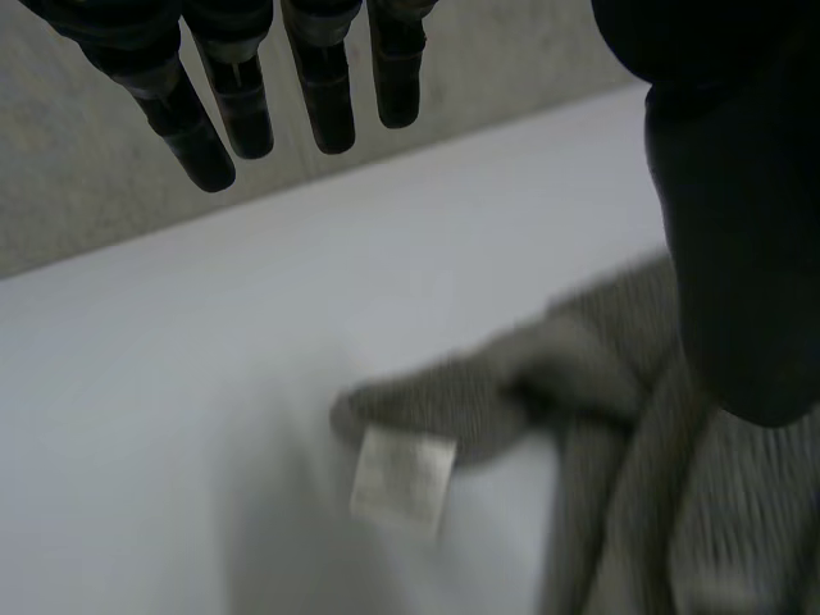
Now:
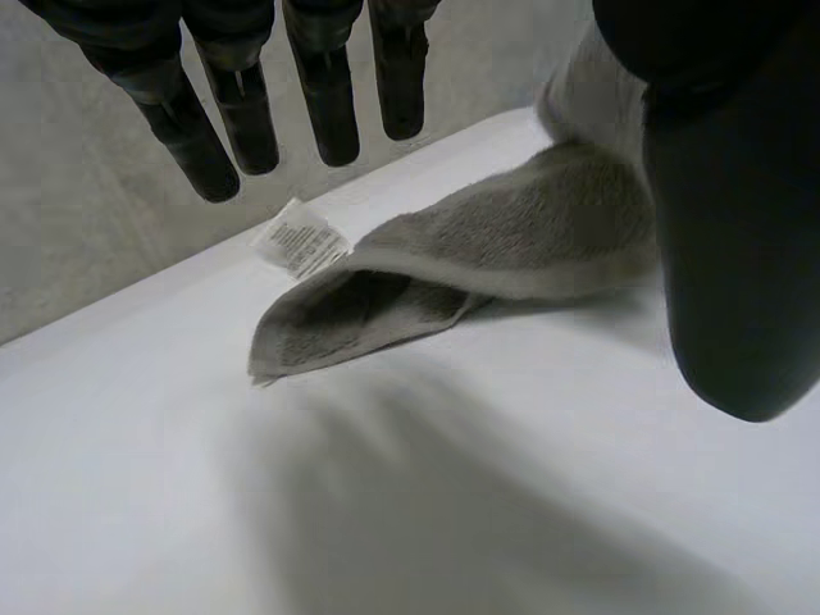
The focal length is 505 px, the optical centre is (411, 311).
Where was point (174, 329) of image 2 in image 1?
[344, 245]
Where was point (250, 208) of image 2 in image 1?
[402, 136]
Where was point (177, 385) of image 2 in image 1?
[358, 299]
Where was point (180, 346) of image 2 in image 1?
[352, 263]
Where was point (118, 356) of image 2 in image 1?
[296, 259]
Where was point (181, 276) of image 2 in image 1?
[338, 191]
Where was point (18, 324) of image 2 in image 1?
[197, 206]
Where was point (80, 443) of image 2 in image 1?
[283, 331]
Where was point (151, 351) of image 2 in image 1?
[326, 261]
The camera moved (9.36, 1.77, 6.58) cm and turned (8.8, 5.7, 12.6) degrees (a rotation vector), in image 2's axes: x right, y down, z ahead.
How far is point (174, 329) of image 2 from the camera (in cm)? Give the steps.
Same point in image 1: (344, 245)
Lens distortion: small
With the camera's turn undone = (344, 245) rotated by (-8.8, -5.7, -12.6) degrees = (288, 344)
Parallax in x = 288 - 174 = 114 px
Pixels from centre = 288 - 411 = -123 px
Depth = (focal length * move right - pixels from centre * move ahead) / parallax = (505 * 9.36 - (-123) * 6.58) / 114 = (4726.8 - (-809.34)) / 114 = 5536.14 / 114 = 48.6 cm
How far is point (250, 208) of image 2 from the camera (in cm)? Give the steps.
Same point in image 1: (402, 136)
Lens distortion: small
With the camera's turn undone = (402, 136) rotated by (-8.8, -5.7, -12.6) degrees = (324, 229)
Parallax in x = 324 - 250 = 74 px
Pixels from centre = 324 - 411 = -87 px
Depth = (focal length * move right - pixels from centre * move ahead) / parallax = (505 * 9.36 - (-87) * 6.58) / 74 = (4726.8 - (-572.46)) / 74 = 5299.26 / 74 = 71.6 cm
